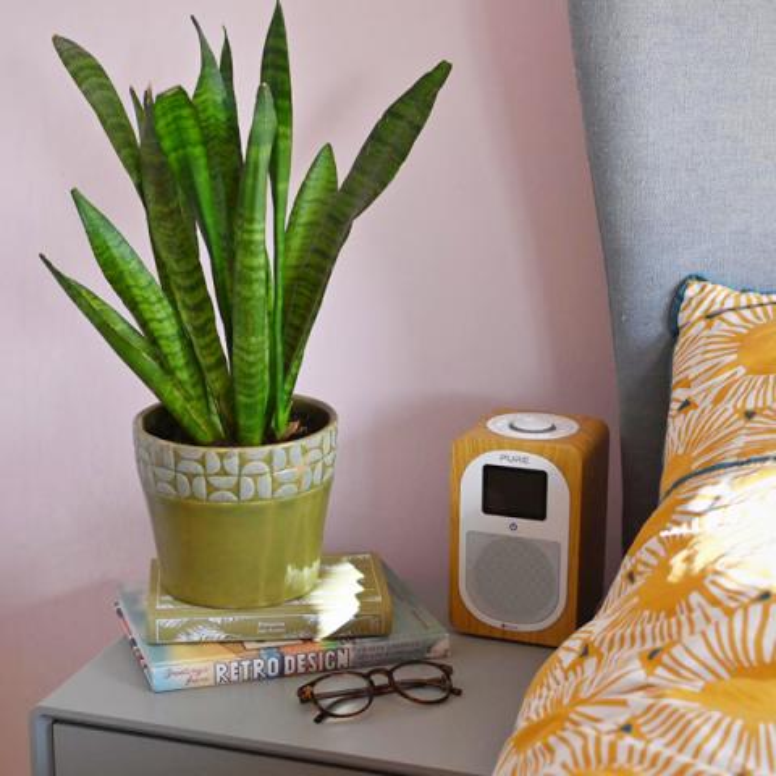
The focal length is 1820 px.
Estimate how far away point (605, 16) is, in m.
1.48
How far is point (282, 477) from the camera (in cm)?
147.5
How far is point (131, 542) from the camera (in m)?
1.84
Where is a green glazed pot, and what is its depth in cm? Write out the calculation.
Pixel: (238, 510)
Edge pixels: (151, 514), (327, 505)
Size in pixels = sqrt((327 - 151)^2 + (514 - 505)^2) = 176 px
Real size ≈ 14.4 cm
Distance = focal length * real size / size in pixels = 1820 * 14.4 / 176 = 148.9 cm
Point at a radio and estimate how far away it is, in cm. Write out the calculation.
Pixel: (527, 526)
Edge pixels: (516, 641), (540, 413)
Size in pixels = sqrt((540 - 516)^2 + (641 - 413)^2) = 229 px
Real size ≈ 19.3 cm
Distance = focal length * real size / size in pixels = 1820 * 19.3 / 229 = 153.4 cm
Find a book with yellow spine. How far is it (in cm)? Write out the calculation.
Pixel: (298, 618)
Edge pixels: (146, 624), (388, 595)
Size in pixels = sqrt((388 - 146)^2 + (624 - 595)^2) = 244 px
Real size ≈ 20.1 cm
Distance = focal length * real size / size in pixels = 1820 * 20.1 / 244 = 149.9 cm
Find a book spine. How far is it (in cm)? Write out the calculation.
Pixel: (296, 662)
Edge pixels: (151, 681), (448, 642)
Size in pixels = sqrt((448 - 151)^2 + (681 - 642)^2) = 300 px
Real size ≈ 24.4 cm
Distance = focal length * real size / size in pixels = 1820 * 24.4 / 300 = 148.0 cm
